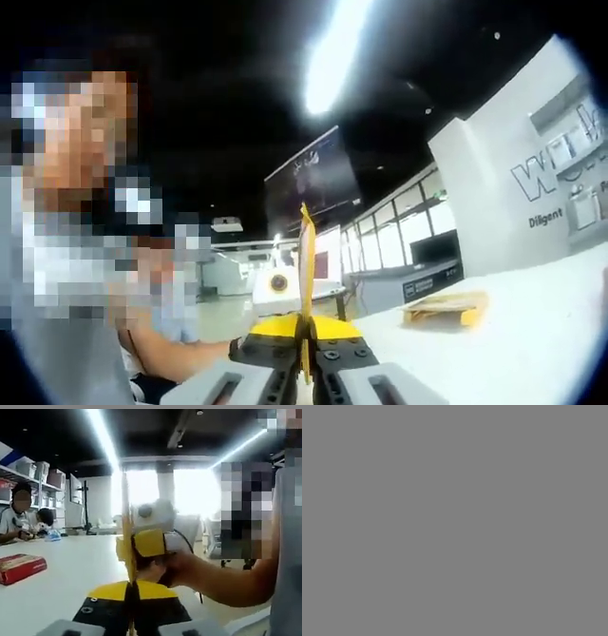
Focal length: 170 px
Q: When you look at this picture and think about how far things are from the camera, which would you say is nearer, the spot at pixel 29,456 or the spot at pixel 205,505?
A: the spot at pixel 29,456
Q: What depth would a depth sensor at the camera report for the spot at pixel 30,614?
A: 24 centimeters
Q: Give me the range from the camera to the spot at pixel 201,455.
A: 445 centimeters
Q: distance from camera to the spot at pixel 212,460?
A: 461 centimeters
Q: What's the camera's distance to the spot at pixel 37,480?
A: 284 centimeters
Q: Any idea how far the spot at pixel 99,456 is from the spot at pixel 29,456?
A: 193 centimeters
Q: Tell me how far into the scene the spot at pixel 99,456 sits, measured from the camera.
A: 411 centimeters
